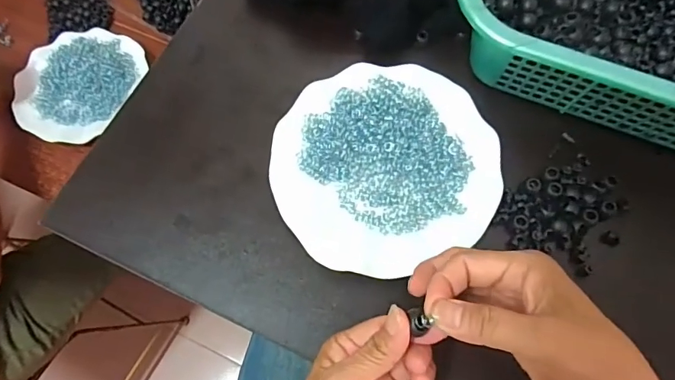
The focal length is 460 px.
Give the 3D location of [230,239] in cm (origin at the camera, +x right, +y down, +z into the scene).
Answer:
(-8.9, 4.2, 38.2)

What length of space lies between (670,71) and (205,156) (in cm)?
38.4

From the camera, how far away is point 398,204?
0.380m

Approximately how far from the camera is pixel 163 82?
1.402 ft

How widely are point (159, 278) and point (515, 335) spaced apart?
0.865ft

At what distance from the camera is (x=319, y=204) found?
37.7 centimetres

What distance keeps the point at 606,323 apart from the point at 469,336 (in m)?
0.075

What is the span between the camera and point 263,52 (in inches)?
17.47

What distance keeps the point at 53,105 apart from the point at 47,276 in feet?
0.793

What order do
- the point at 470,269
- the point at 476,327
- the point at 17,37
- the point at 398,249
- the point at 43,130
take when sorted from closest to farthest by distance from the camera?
the point at 476,327
the point at 470,269
the point at 398,249
the point at 43,130
the point at 17,37

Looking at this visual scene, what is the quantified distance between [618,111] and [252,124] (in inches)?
12.14

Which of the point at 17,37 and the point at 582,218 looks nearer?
the point at 582,218

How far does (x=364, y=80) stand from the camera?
1.325ft

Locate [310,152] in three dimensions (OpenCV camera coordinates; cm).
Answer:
(-2.3, -3.2, 38.6)

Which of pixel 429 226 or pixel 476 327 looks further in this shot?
pixel 429 226

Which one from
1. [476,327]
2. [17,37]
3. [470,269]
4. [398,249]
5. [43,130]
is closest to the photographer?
[476,327]

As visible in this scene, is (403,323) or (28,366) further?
(28,366)

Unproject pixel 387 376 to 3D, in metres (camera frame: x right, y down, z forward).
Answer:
(0.034, 0.127, 0.313)

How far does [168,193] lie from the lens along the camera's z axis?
15.32 inches

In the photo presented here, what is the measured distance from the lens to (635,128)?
0.389m

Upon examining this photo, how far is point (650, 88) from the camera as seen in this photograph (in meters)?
0.316

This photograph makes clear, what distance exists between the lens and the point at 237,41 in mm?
444

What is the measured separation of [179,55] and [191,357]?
82.5 centimetres
